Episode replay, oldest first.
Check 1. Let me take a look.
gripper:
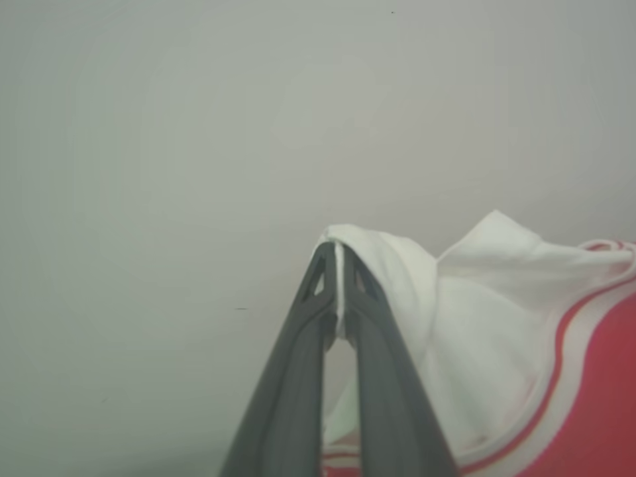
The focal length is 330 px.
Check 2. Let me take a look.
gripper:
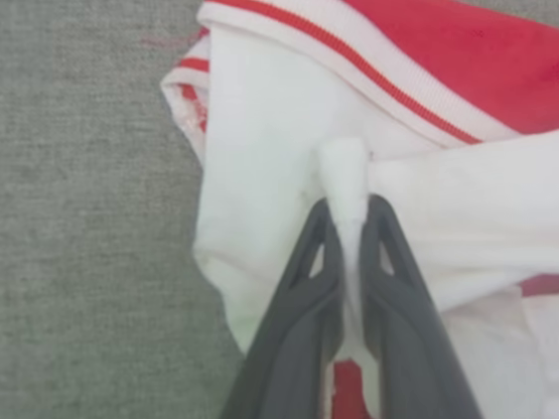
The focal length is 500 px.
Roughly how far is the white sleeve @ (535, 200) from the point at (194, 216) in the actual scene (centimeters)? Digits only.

9

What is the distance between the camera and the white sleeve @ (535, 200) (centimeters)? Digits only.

13

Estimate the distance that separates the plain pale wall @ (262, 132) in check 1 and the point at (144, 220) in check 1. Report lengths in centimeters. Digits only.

17

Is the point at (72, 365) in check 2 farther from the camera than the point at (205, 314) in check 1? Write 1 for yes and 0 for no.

0

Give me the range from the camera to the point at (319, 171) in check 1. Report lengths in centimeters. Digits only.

37

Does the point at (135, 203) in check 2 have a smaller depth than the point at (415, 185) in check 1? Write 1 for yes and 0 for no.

1

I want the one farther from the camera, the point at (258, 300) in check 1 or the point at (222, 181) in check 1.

point at (258, 300) in check 1

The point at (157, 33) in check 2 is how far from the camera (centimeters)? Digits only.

15

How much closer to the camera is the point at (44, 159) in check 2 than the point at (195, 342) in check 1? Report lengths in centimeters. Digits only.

31

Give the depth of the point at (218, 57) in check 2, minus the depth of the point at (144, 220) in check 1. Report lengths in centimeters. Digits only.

-26

